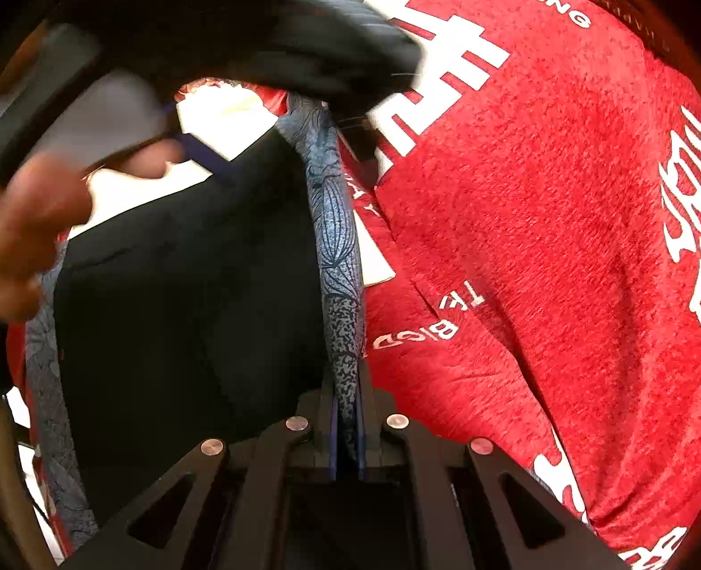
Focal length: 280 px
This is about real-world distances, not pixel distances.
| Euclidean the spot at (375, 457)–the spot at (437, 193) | 30.1 cm |
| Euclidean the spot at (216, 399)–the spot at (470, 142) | 34.7 cm |
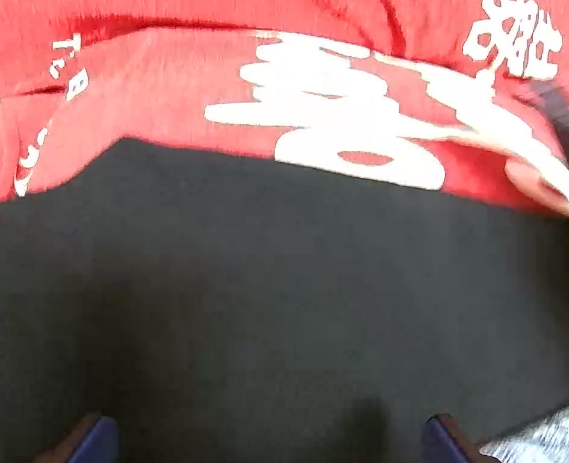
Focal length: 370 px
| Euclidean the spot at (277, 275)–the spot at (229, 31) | 31.3 cm |
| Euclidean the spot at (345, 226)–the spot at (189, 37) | 27.7 cm |
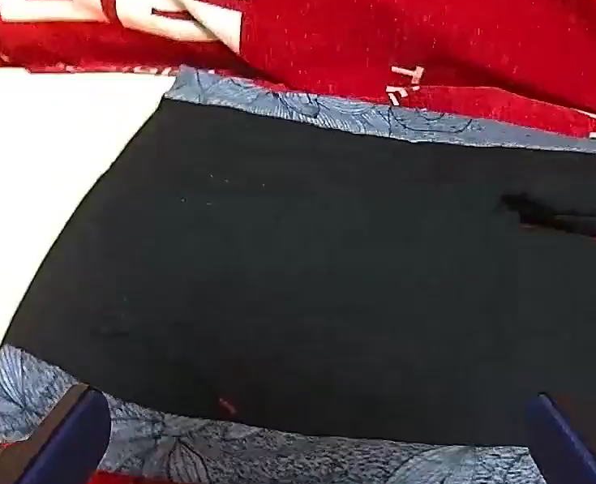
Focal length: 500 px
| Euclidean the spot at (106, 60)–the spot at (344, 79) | 23.9 cm |
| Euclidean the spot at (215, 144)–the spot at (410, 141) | 15.0 cm |
